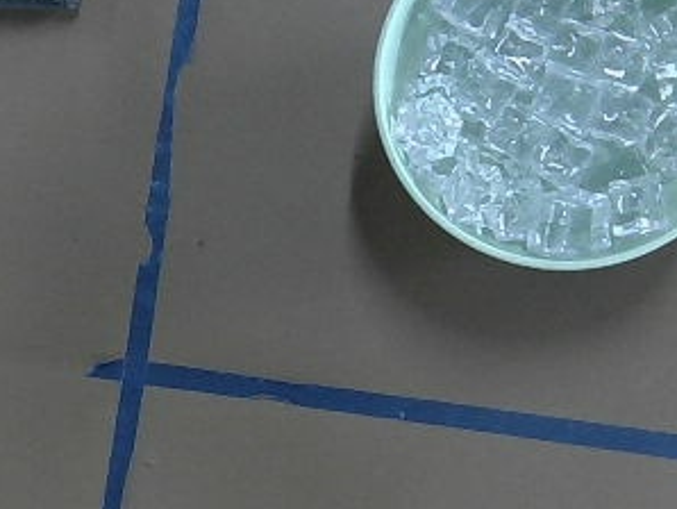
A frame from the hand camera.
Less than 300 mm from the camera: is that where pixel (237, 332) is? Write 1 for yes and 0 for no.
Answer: 0
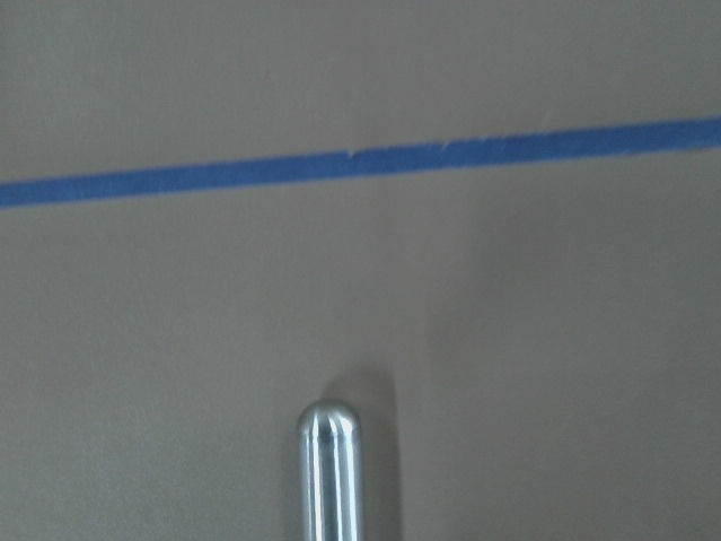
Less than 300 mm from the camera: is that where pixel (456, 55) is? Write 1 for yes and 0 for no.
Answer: 1
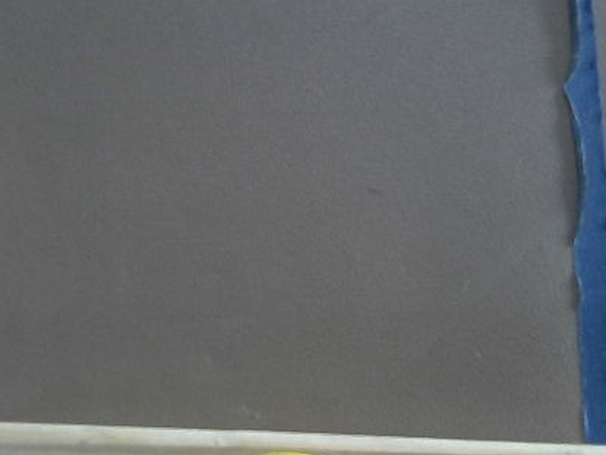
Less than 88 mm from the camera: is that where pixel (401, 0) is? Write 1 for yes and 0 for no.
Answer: 0
